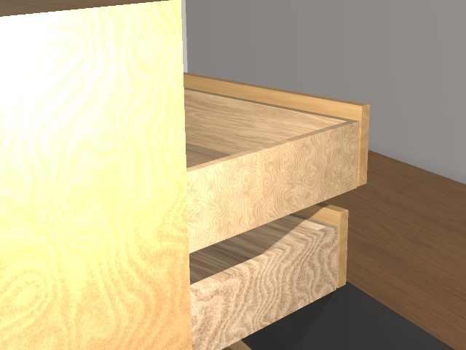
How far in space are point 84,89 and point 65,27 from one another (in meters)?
0.038

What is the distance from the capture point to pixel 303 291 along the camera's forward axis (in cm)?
70.6

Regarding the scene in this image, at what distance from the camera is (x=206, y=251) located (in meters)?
0.828

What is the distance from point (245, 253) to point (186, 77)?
207mm

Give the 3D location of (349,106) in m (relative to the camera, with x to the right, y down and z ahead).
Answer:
(0.107, -0.063, 0.718)

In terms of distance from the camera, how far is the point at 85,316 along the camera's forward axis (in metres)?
0.500

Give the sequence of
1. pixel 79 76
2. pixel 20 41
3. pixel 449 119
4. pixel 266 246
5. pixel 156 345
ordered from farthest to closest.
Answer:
pixel 449 119
pixel 266 246
pixel 156 345
pixel 79 76
pixel 20 41

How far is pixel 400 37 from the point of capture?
386.2 centimetres

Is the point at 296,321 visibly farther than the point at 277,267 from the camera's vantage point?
Yes

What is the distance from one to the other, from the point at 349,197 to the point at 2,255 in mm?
3109

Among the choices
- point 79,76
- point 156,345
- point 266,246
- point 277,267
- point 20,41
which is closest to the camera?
point 20,41

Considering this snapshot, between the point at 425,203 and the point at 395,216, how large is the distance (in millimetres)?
218

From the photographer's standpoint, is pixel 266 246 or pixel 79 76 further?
pixel 266 246

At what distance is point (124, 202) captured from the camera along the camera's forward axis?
504 millimetres

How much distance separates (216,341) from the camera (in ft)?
2.082

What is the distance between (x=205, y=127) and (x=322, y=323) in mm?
243

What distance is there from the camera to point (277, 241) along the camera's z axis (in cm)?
77.5

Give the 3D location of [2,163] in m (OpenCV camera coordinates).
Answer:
(-0.128, -0.006, 0.435)

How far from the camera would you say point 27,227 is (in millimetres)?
455

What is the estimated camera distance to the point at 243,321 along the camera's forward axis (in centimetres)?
65.4

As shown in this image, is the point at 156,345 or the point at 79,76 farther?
the point at 156,345

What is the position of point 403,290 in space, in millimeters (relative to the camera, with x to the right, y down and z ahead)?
(564, 381, 2594)

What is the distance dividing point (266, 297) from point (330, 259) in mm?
88
